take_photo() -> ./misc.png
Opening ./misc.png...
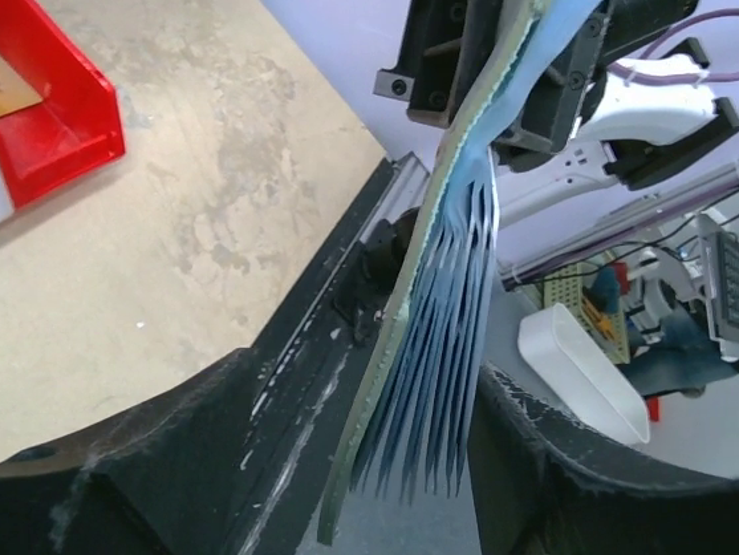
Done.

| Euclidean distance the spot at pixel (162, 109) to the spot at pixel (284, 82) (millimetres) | 225 |
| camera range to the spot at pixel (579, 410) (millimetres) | 958 |
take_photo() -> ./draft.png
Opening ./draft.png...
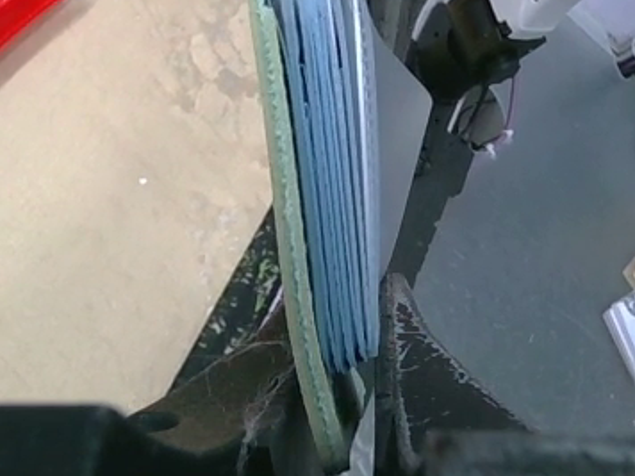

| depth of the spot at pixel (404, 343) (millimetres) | 103 |
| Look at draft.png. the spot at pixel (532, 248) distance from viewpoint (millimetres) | 725 |
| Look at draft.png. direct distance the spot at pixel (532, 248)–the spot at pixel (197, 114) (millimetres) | 375 |
